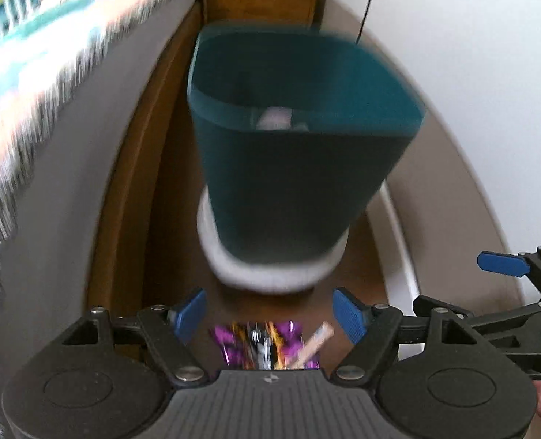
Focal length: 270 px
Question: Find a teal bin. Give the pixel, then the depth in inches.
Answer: (292,174), 9 inches

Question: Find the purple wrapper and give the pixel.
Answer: (262,345)

